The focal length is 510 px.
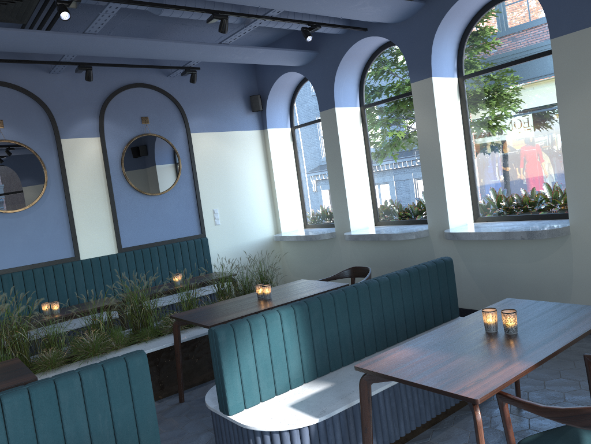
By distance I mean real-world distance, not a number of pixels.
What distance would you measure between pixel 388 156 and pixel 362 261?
57.5 inches

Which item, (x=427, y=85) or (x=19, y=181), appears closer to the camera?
(x=427, y=85)

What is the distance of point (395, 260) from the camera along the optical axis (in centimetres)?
642

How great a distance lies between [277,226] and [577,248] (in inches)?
183

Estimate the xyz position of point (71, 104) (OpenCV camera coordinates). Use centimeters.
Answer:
(-283, -148, 647)

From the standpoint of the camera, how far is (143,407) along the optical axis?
101 inches

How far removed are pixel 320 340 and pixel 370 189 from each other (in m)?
4.22

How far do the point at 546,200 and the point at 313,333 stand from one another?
3.37 metres

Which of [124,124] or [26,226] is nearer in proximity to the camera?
[26,226]

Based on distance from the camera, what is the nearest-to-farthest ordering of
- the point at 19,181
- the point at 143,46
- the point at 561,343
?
1. the point at 561,343
2. the point at 143,46
3. the point at 19,181

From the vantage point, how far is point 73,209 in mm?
6442

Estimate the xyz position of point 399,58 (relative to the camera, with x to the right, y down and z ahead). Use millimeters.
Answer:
(1322, -2080, 6530)

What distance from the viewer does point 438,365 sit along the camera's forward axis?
95.0 inches

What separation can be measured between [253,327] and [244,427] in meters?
0.54

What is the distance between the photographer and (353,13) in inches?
208

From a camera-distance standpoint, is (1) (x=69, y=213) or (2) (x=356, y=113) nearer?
(1) (x=69, y=213)

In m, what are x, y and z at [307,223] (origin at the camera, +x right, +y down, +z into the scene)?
(0.21, 0.02, 8.48)

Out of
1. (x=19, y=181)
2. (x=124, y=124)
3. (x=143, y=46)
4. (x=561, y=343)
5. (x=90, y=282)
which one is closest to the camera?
(x=561, y=343)

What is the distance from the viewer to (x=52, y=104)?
633 centimetres

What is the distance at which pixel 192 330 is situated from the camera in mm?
4867

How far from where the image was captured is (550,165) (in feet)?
17.2

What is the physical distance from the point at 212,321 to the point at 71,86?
418cm

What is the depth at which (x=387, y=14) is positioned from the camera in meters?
5.49
